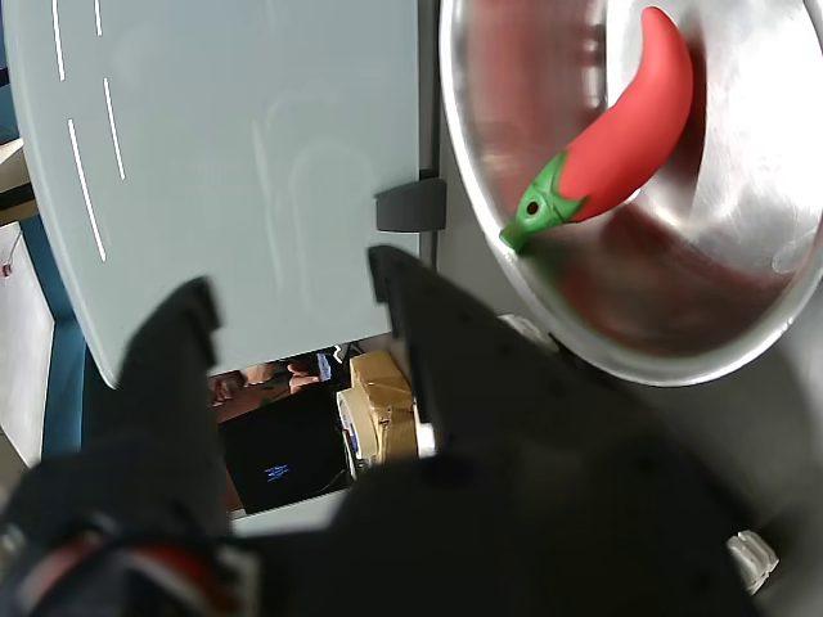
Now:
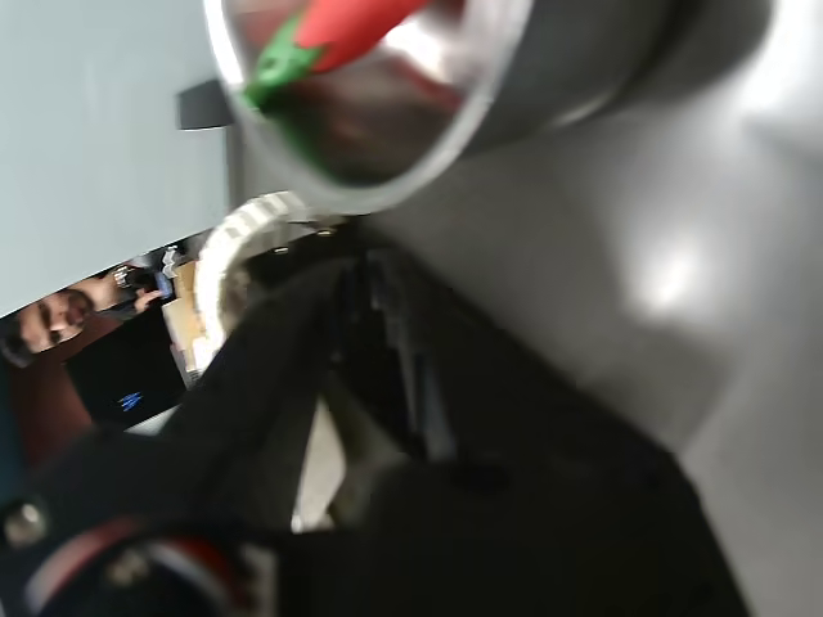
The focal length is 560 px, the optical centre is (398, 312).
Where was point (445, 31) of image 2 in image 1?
[678, 186]
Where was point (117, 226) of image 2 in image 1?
[300, 319]
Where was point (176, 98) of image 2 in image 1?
[374, 199]
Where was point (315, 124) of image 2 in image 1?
[568, 273]
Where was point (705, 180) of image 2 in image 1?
out of view
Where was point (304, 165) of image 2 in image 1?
[568, 319]
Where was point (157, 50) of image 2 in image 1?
[356, 148]
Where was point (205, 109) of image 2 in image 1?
[404, 215]
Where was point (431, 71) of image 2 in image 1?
[663, 224]
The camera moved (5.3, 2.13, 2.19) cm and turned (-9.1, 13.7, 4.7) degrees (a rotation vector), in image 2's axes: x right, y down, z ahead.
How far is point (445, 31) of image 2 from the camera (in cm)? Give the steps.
Match in image 1: (678, 186)
Lens distortion: too large to triangulate
Depth ≈ 24.3 cm
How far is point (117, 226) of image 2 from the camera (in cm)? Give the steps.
Match in image 1: (300, 319)
Lens distortion: too large to triangulate
Depth ≈ 51.1 cm
